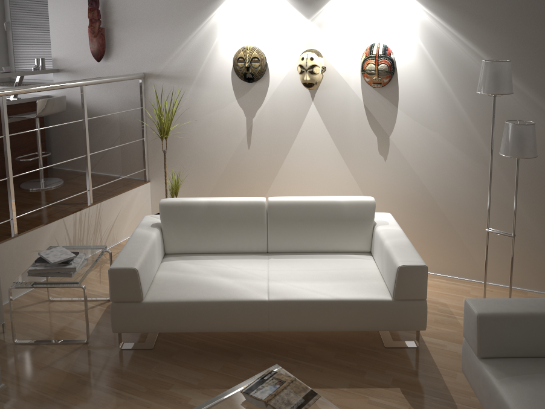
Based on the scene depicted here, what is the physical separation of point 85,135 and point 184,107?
0.92 metres

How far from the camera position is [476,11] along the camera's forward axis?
3530mm

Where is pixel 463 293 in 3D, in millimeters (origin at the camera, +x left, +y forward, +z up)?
(-1352, 3944, -617)

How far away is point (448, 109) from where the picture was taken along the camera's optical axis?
12.5 ft

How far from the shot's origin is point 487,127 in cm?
374

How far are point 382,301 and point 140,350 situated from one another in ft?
4.76

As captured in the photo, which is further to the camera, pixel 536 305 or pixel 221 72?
pixel 221 72

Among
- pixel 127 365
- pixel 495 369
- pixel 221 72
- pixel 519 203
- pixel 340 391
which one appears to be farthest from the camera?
pixel 221 72

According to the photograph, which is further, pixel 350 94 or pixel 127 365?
pixel 350 94

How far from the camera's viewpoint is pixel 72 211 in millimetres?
4297

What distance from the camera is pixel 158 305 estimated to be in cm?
308

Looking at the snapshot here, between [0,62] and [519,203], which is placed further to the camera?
[0,62]

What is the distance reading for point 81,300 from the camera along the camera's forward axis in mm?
3871

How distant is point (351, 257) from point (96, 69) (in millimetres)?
3156

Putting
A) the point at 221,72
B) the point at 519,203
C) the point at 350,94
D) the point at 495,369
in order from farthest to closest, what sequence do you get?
1. the point at 221,72
2. the point at 350,94
3. the point at 519,203
4. the point at 495,369

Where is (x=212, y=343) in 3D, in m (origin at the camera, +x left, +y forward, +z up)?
(0.36, 3.38, -0.82)

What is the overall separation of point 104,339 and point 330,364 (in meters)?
1.39

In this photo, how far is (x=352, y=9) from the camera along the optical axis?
3.86m

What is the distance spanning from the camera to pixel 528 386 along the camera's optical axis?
7.73ft

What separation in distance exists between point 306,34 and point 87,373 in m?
2.78

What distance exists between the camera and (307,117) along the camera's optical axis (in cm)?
428

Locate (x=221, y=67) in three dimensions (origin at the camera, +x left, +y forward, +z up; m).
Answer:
(0.44, 4.47, 1.18)

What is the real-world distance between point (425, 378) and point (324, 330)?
58 cm
